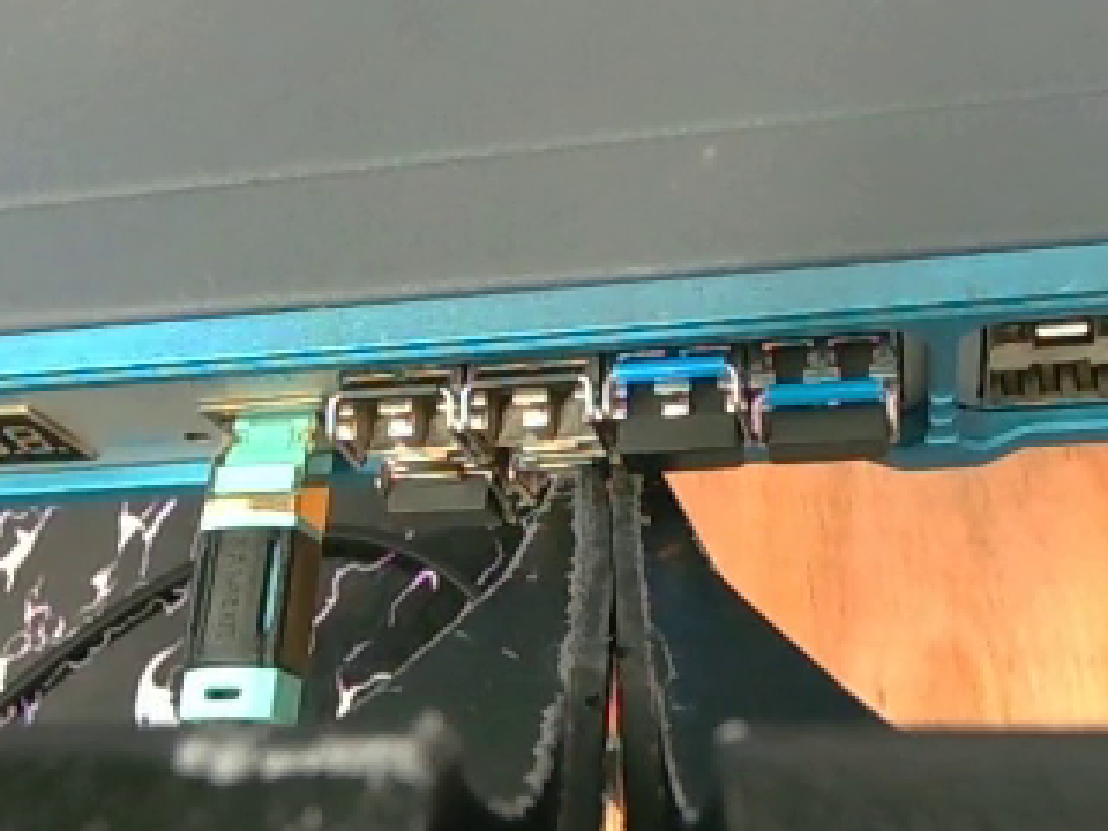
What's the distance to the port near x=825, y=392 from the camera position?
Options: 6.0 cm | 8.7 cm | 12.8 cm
12.8 cm
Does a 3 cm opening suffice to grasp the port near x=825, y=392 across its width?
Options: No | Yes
Yes
